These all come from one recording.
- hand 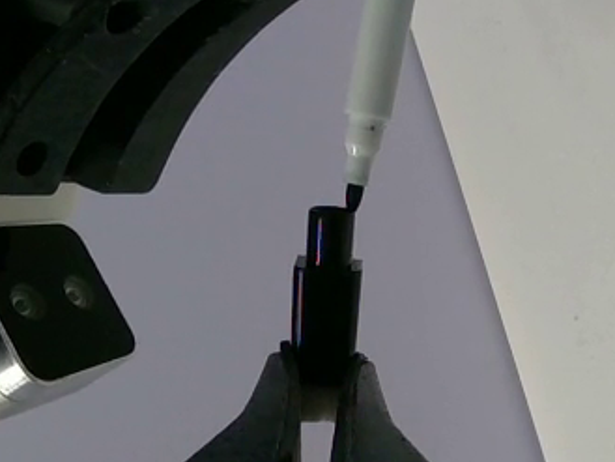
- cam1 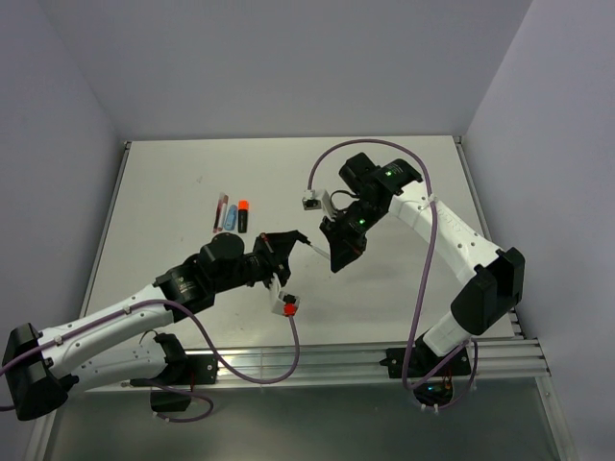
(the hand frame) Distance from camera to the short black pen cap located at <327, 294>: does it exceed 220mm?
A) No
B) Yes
A

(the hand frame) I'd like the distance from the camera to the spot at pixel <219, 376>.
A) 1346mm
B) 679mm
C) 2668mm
B

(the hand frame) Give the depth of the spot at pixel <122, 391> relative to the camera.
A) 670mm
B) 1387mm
A

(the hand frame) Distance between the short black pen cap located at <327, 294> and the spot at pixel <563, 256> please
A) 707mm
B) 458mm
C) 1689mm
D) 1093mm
B

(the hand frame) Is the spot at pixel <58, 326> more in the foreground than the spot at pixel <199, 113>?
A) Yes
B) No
A

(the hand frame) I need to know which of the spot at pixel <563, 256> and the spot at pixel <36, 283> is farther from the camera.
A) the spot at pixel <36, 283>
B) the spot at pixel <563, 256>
B

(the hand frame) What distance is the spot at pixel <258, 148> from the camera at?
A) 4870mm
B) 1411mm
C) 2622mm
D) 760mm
D

